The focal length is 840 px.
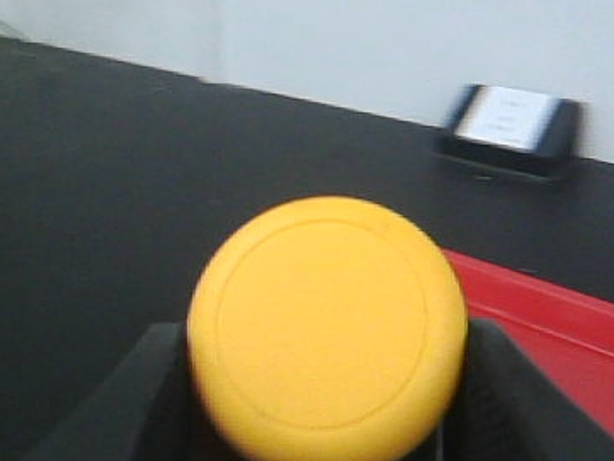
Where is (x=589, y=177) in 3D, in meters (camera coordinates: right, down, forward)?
(0.318, -0.060, 0.944)

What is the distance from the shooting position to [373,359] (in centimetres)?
10.7

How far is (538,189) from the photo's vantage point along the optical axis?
91.7 centimetres

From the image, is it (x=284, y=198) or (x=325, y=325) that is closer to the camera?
(x=325, y=325)

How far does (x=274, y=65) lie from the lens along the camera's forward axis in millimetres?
1235

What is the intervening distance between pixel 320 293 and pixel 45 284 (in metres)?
0.678

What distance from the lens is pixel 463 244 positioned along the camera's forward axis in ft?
2.643

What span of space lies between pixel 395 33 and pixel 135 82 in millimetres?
441

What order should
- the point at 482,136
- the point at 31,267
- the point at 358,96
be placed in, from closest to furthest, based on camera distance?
the point at 31,267 < the point at 482,136 < the point at 358,96

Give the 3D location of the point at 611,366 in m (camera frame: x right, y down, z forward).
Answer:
(0.222, 0.099, 0.623)

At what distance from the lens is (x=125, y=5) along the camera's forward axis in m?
1.373

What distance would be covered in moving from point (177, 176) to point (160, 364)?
0.875 m

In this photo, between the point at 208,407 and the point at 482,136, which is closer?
the point at 208,407

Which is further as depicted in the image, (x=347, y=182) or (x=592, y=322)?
(x=347, y=182)

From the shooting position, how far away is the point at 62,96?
1.247m

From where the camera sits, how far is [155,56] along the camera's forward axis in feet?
4.519

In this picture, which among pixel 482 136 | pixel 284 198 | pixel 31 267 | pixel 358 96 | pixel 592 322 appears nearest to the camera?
pixel 592 322

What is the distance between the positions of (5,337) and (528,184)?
0.558 meters

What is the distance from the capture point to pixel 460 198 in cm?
89.9

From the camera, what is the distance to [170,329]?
0.118m

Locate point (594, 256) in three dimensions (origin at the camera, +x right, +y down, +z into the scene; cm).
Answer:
(26.6, 2.3, 78.1)
